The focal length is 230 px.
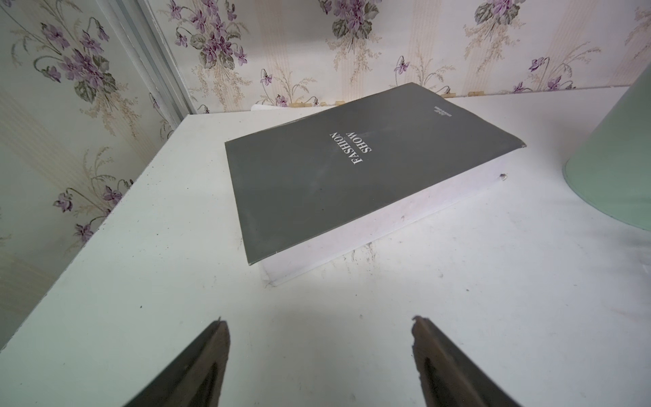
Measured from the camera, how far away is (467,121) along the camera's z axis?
0.242 m

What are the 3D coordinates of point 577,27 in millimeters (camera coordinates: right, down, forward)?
(376, -237, 334)

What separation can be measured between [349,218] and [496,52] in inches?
15.19

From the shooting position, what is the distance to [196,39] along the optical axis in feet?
1.196

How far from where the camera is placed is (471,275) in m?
0.181

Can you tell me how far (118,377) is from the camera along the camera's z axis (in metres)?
0.158

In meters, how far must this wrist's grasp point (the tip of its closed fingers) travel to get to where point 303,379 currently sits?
0.080

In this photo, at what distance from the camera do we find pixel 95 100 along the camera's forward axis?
295mm

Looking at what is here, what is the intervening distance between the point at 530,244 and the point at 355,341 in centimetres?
16.7

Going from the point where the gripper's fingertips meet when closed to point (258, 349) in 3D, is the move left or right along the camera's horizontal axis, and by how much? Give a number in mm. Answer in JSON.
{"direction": "left", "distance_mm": 45}

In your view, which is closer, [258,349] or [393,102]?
[258,349]

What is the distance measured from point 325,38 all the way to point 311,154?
0.749ft

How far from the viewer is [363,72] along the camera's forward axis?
0.384 meters

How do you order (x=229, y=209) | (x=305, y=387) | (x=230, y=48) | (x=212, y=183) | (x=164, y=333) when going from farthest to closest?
(x=230, y=48)
(x=212, y=183)
(x=229, y=209)
(x=164, y=333)
(x=305, y=387)

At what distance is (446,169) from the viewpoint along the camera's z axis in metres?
0.203

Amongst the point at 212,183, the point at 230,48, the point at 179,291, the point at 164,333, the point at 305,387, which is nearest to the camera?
the point at 305,387

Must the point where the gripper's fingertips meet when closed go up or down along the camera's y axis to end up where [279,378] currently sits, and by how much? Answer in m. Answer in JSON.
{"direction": "down", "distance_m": 0.059}

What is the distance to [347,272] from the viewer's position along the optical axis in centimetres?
19.2

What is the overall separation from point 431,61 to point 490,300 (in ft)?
1.142

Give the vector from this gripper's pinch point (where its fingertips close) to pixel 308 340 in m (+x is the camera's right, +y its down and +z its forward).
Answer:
(-0.010, 0.042, 0.067)

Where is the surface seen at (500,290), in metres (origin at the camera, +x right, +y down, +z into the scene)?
(0.135, 0.063, 0.172)

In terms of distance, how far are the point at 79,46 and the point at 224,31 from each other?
17.9 cm

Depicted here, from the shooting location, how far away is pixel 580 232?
19.6 cm

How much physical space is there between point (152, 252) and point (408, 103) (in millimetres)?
319

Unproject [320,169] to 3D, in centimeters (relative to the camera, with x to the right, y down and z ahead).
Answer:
(-0.1, -2.8, 21.8)

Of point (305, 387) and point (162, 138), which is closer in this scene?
point (305, 387)

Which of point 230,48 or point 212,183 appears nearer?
point 212,183
